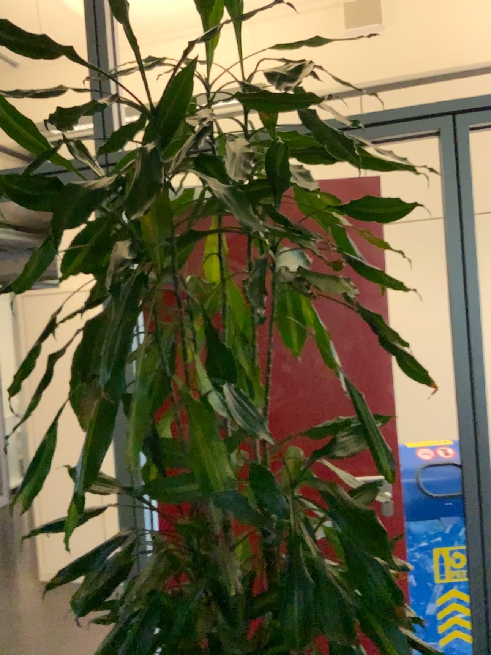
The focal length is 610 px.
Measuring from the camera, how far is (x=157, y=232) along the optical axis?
41.2 inches

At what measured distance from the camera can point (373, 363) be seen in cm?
220

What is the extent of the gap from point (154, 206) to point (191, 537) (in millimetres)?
601

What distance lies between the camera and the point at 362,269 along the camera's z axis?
1.13 meters

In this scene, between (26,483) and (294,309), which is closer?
(26,483)

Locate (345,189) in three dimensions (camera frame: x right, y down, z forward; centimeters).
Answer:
(35, -48, 215)

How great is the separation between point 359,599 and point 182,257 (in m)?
0.66

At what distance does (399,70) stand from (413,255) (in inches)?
45.4

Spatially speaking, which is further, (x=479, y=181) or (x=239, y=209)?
(x=479, y=181)

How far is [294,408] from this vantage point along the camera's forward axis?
2158 mm

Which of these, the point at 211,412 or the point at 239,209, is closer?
the point at 239,209

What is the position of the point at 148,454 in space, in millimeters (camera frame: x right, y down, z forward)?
(-218, 286, 1379)

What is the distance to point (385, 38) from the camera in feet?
12.4

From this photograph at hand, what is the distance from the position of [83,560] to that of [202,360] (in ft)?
1.37

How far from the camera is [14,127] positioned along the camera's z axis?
39.3 inches

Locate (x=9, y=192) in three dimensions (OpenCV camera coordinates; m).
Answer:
(-0.38, -0.22, 0.98)

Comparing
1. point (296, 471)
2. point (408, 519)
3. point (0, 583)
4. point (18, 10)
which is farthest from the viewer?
point (0, 583)

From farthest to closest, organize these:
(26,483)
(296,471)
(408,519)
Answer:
(408,519)
(296,471)
(26,483)

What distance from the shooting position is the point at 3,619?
344 centimetres

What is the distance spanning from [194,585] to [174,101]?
0.87m

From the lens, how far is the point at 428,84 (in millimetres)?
3736

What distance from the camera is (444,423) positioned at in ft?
12.5

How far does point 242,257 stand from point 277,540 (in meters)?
0.62
